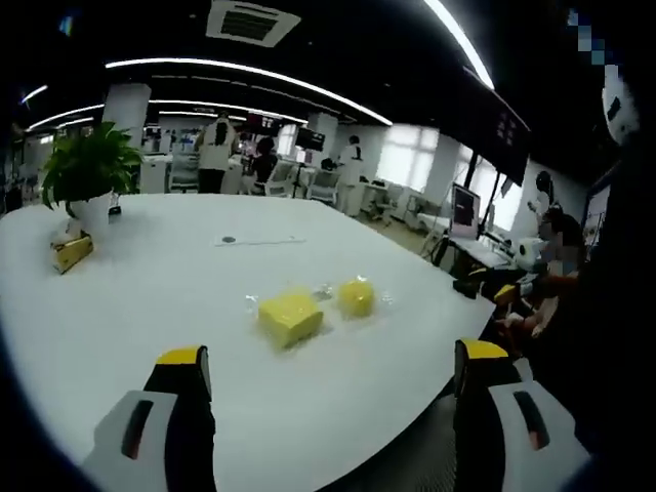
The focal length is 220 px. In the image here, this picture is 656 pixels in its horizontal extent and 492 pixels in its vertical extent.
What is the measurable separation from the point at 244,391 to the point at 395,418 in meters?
0.200

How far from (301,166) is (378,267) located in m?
3.409

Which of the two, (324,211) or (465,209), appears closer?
(465,209)

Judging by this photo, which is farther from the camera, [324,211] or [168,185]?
[168,185]

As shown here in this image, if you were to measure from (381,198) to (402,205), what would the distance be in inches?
24.95

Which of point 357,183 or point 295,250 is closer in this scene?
point 295,250

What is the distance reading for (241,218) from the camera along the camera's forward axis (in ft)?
2.465

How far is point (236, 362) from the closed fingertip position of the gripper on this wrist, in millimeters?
207

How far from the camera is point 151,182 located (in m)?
2.038

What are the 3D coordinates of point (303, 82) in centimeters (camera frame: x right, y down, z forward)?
(-55.6, -322.1, 336.5)

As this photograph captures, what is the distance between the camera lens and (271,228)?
2.434ft

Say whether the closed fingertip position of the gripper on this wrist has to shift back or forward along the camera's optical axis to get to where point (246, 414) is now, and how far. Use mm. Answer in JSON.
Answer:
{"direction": "forward", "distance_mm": 55}

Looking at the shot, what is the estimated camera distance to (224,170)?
2.458 metres

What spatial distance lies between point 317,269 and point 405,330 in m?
0.268

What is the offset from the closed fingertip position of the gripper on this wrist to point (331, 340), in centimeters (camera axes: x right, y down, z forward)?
(0.2, 10.6, 21.3)

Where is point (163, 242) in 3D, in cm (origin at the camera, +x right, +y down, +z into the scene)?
(-44.9, -1.0, 45.1)

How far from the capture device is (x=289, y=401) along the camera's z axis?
8.47 inches

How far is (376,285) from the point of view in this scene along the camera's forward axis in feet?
1.805

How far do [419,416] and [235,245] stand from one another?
0.568 metres

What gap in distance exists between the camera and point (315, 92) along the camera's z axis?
15.399ft

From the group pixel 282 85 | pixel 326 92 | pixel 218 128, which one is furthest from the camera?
pixel 282 85

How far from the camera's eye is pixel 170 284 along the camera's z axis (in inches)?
13.04

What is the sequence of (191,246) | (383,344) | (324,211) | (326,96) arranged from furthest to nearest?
(326,96) > (324,211) > (191,246) > (383,344)

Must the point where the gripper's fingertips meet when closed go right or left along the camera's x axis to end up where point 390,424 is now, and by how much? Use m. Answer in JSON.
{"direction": "right", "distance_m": 0.078}

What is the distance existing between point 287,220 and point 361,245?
306mm

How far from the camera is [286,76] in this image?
3.138 metres

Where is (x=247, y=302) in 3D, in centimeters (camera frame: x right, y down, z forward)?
(-15.4, 10.3, 36.6)
